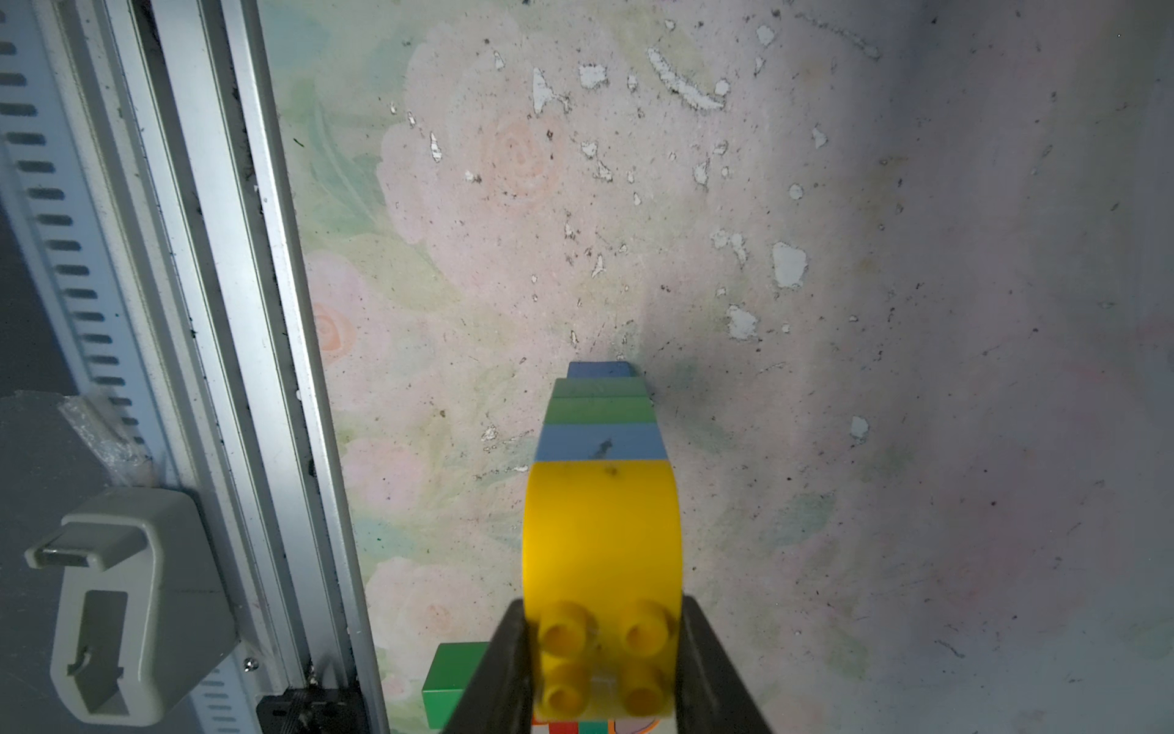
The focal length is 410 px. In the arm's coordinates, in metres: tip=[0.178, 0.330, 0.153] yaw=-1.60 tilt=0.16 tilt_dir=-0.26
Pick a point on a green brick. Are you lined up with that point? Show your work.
Green brick: at (568, 408)
Where the gripper would land: (594, 616)
Offset right in the picture ≈ -0.007 m
Offset up in the picture ≈ 0.032 m
Picture right, in the arm's axes = (cos(yaw), sin(yaw)) = (cos(-1.60), sin(-1.60)) = (-0.029, -1.000)
Picture up, in the arm's axes = (-sin(yaw), cos(yaw)) = (1.000, -0.029)
Move = offset right × picture right + offset up × picture up = -0.007 × (-0.029, -1.000) + 0.032 × (1.000, -0.029) = (0.032, 0.006) m
Goal = tip + move = (0.178, 0.330) + (0.032, 0.006) = (0.210, 0.336) m
Length of the move = √(0.032² + 0.006²) = 0.033 m
Lined up (within 0.02 m)? 0.033 ≥ 0.02, so no
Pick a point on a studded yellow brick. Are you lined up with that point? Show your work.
Studded yellow brick: at (601, 523)
Where the gripper would land: (594, 616)
Offset right in the picture ≈ 0.001 m
Offset up in the picture ≈ 0.026 m
Picture right, in the arm's axes = (cos(yaw), sin(yaw)) = (cos(-1.60), sin(-1.60)) = (-0.029, -1.000)
Picture up, in the arm's axes = (-sin(yaw), cos(yaw)) = (1.000, -0.029)
Move = offset right × picture right + offset up × picture up = 0.001 × (-0.029, -1.000) + 0.026 × (1.000, -0.029) = (0.026, -0.002) m
Goal = tip + move = (0.178, 0.330) + (0.026, -0.002) = (0.204, 0.328) m
Length of the move = √(0.026² + (-0.002)²) = 0.026 m
Lined up (within 0.02 m)? 0.026 ≥ 0.02, so no
